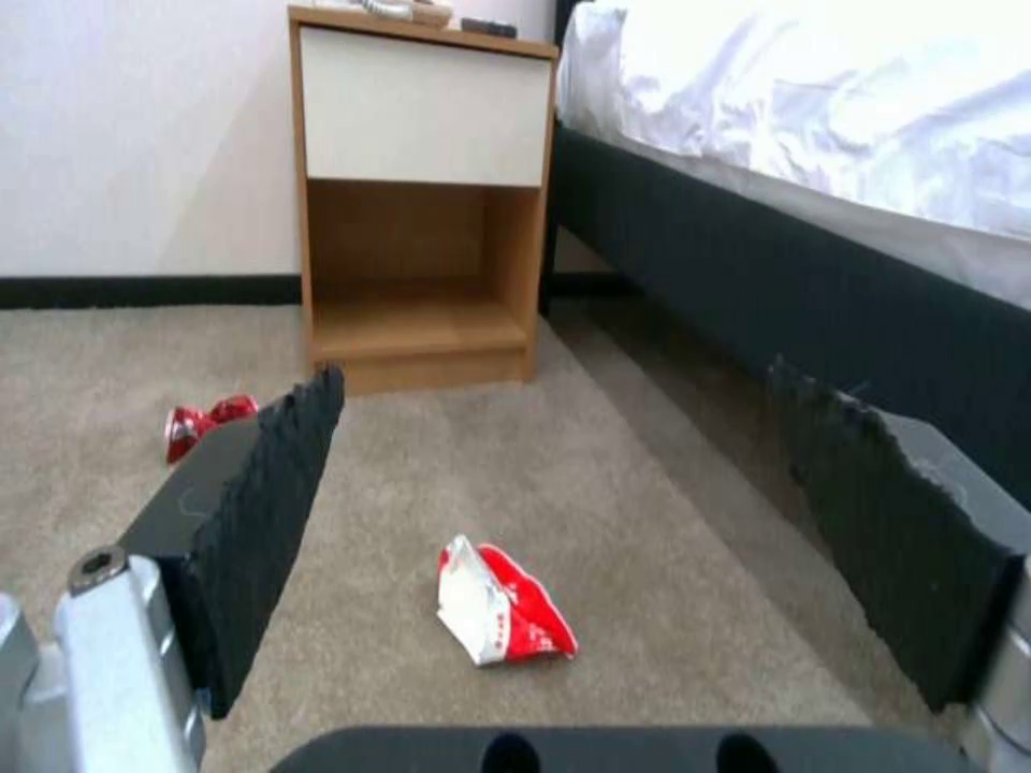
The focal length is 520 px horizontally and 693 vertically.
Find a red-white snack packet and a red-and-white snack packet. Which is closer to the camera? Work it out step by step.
Red-white snack packet: pixel (495, 608), depth ≈ 51.7 cm
Red-and-white snack packet: pixel (188, 422), depth ≈ 70.1 cm
Comparison: 51.7 < 70.1
Closer to the camera: red-white snack packet
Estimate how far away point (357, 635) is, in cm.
54.2
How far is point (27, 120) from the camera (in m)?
0.880
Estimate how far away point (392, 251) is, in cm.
112.1
